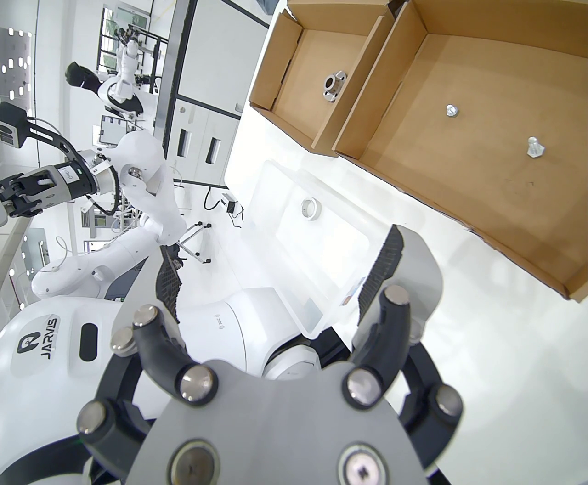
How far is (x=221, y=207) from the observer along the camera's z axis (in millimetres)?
2904

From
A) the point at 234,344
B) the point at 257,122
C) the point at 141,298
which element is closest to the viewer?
the point at 141,298

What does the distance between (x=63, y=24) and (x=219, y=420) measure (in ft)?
21.638

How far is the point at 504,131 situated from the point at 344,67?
1.014 ft

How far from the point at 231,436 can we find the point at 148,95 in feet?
8.007

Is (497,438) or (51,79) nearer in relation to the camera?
(497,438)

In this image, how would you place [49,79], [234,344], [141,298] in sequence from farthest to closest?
[49,79] > [234,344] > [141,298]

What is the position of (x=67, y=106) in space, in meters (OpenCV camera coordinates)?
(-4.367, -2.674, 4.254)

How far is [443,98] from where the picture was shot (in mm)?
278

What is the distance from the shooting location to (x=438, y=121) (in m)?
0.285

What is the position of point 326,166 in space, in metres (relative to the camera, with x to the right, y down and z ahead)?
(0.091, -0.143, 0.449)

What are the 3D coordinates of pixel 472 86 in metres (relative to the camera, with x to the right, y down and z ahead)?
(0.243, -0.190, 0.251)

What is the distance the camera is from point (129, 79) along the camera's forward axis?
1.513m

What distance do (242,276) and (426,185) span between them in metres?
2.312

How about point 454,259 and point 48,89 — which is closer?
point 454,259

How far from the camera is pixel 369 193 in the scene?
0.371m

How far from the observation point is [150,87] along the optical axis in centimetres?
256.0

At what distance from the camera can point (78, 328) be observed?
0.340 metres

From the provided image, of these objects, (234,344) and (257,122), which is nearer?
(234,344)

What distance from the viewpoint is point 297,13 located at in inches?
17.90

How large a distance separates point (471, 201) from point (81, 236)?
6.471m

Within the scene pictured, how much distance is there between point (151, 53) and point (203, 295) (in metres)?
3.377

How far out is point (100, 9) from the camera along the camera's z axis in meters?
3.674
